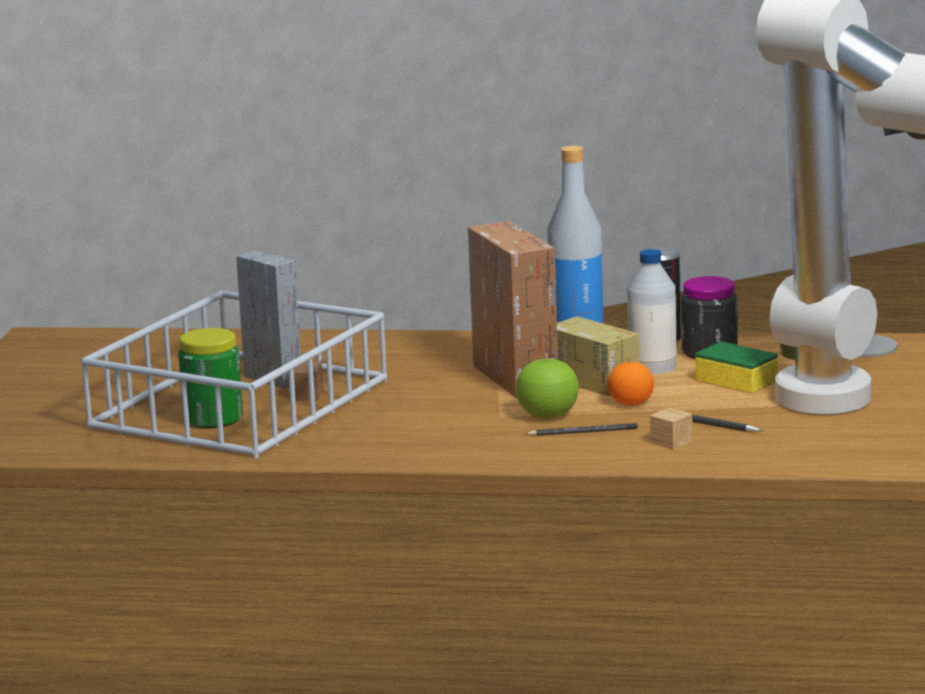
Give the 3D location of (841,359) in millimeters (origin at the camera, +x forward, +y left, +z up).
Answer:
(3466, -502, -17)

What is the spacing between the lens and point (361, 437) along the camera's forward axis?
345.0cm

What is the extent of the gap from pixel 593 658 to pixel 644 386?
1.54 metres

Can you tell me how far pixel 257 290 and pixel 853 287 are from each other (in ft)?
2.69

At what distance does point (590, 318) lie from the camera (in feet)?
12.12

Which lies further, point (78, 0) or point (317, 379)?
point (78, 0)

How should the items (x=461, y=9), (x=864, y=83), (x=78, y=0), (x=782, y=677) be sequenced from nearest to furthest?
(x=864, y=83) → (x=782, y=677) → (x=78, y=0) → (x=461, y=9)

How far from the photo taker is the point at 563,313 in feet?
12.12

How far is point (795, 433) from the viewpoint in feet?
11.16

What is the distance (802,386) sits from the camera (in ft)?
11.38

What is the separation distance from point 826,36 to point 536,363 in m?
0.58

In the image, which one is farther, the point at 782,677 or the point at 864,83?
the point at 782,677

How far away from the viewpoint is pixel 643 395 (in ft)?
11.49

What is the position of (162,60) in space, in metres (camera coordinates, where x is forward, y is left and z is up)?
(6.234, 0.715, 0.682)

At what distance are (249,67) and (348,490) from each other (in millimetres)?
3148

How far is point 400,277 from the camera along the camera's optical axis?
670.1 centimetres

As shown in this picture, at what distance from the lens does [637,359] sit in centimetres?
358.7
